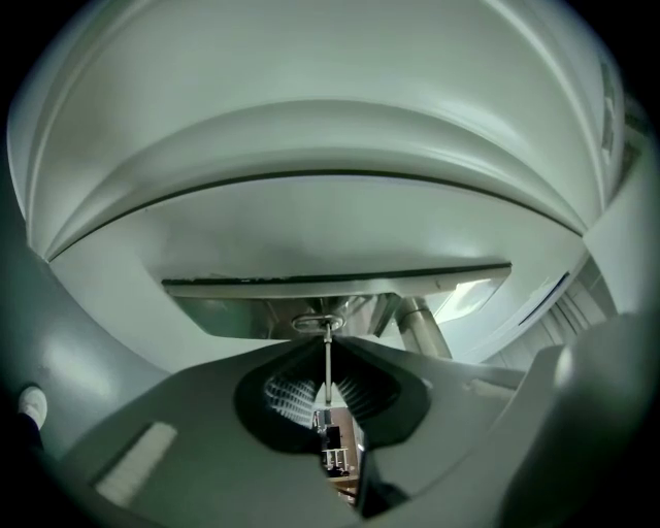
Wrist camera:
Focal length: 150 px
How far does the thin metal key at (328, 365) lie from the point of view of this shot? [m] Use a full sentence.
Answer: The picture puts the thin metal key at (328, 365) at a depth of 0.096 m.
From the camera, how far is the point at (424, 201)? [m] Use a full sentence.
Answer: The point at (424, 201) lies at roughly 0.060 m from the camera.
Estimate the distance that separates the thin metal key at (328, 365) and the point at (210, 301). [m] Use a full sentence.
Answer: A string stretched from the thin metal key at (328, 365) to the point at (210, 301) would measure 0.093 m.
